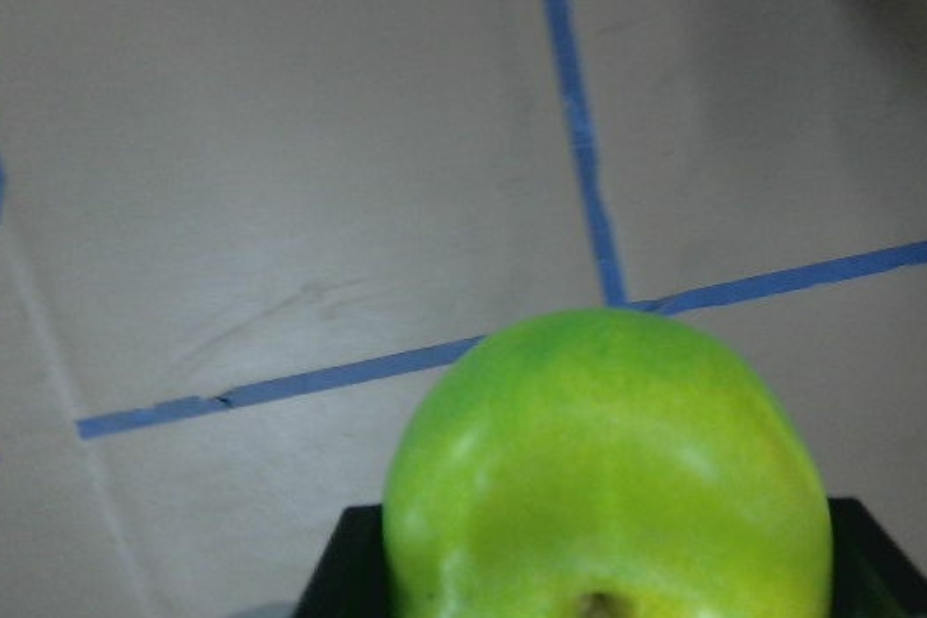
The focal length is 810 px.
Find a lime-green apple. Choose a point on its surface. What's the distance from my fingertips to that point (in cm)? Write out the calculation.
Where the fingertips would meet: pixel (597, 529), depth ≈ 16.0 cm
Lime-green apple: pixel (606, 491), depth ≈ 13.0 cm
Forward = object depth - fingertip depth = 13.0 - 16.0 = -3.0 cm
Right of the fingertips ≈ -0.1 cm
Down from the fingertips ≈ -1.7 cm
Distance = sqrt(forward^2 + right^2 + down^2) = sqrt((-3.0)^2 + (-0.1)^2 + (-1.7)^2) = 3.4 cm
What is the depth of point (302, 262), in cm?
34.5
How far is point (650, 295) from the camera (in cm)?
34.9
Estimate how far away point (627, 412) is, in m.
0.13
